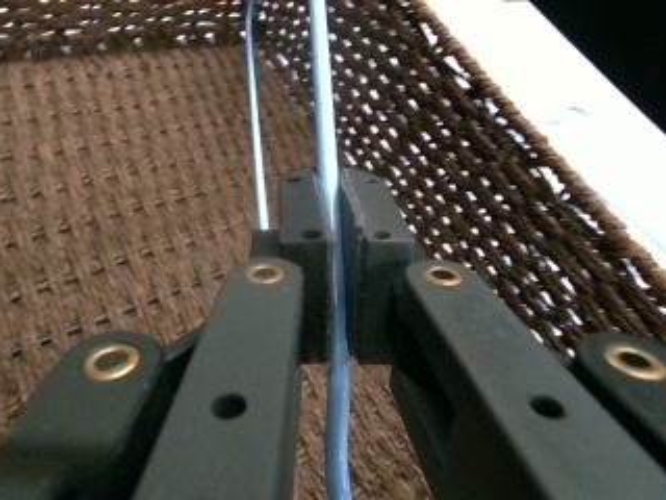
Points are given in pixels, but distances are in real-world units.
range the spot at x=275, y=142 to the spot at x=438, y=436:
257 millimetres
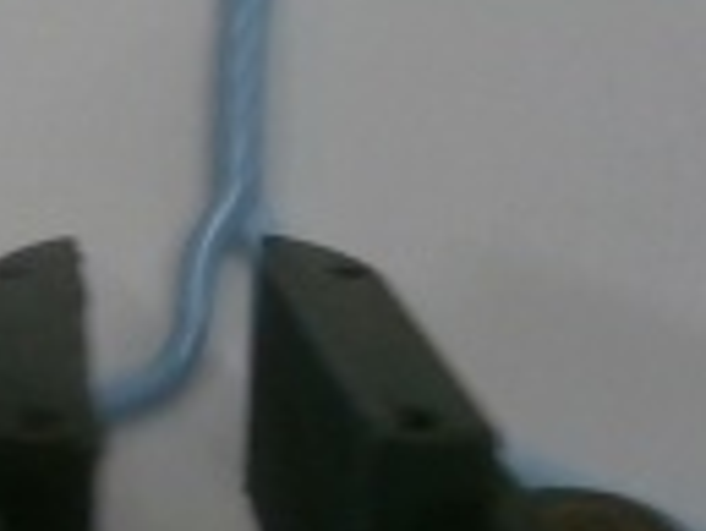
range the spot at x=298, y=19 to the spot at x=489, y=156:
28 millimetres
